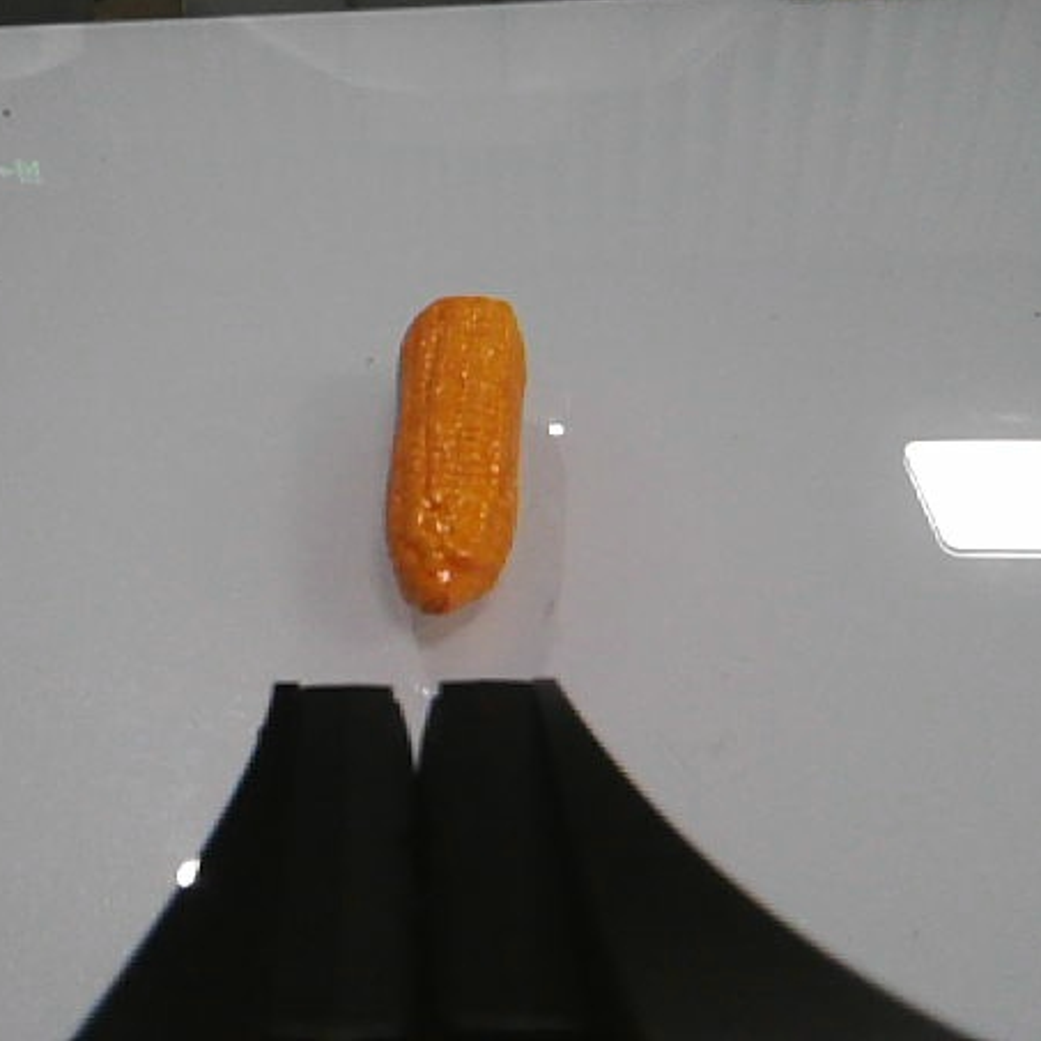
How much jaw opening does the orange-yellow corn cob require? No need to be exact. Answer in a sentence. Answer: My estimate is 37 mm.
How far from the camera would you say the orange-yellow corn cob is? No need to be exact. Tell me briefly. Answer: Approximately 355 mm.
